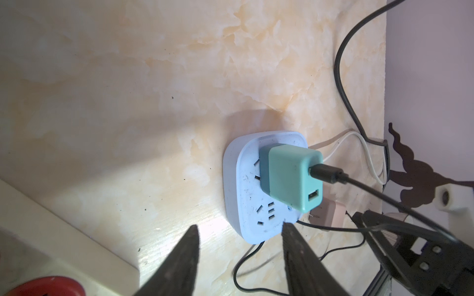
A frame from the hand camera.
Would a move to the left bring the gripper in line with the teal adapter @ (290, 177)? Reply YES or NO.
NO
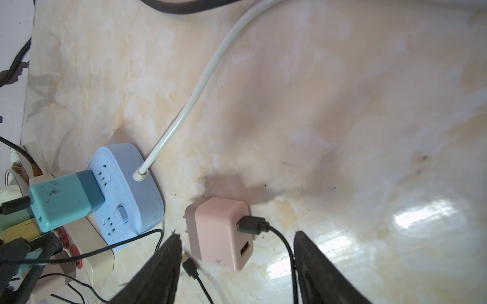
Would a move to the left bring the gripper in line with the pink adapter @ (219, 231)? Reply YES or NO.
YES
